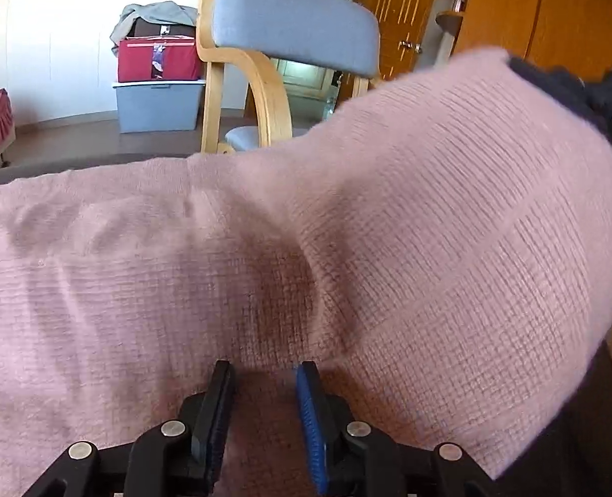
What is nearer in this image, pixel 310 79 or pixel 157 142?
pixel 157 142

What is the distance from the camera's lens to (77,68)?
4.614ft

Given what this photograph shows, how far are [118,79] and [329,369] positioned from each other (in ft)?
6.26

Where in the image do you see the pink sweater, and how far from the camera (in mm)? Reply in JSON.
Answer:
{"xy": [171, 278], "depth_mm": 99}

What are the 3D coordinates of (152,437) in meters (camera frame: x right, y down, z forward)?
(-0.034, 0.042, 0.054)

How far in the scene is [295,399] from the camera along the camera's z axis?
0.10m

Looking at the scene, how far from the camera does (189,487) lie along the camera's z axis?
4.8 centimetres

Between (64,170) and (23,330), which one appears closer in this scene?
(23,330)

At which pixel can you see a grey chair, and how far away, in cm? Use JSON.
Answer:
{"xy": [297, 32], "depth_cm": 55.3}

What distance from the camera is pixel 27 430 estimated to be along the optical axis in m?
0.06

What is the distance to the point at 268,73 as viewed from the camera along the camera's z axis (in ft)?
1.06

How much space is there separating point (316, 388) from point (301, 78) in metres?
3.04

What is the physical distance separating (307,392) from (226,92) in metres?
2.31

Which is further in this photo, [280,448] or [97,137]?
[97,137]

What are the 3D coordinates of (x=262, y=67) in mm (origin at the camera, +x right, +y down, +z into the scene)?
(-44, -221, 326)

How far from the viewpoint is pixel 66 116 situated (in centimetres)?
157.3

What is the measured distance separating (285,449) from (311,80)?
10.189ft

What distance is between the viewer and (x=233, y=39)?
19.64 inches

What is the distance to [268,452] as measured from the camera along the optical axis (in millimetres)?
83
